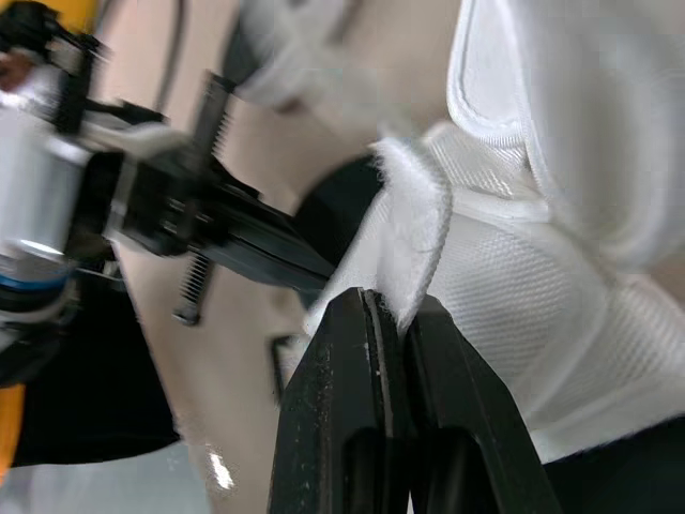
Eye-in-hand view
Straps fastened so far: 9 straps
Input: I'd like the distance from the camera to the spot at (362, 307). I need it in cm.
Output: 7.4 cm
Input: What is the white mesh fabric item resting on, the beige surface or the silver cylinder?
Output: The beige surface
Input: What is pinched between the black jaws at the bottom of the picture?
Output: A white fabric strap
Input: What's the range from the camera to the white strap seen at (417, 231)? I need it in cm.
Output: 7.3 cm
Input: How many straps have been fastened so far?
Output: 9 straps have been fastened so far.
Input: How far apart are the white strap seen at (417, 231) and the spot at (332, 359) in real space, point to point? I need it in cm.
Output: 2.6 cm
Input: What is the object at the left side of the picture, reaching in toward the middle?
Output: It is another robot arm with a black gripper and silver and black parts.
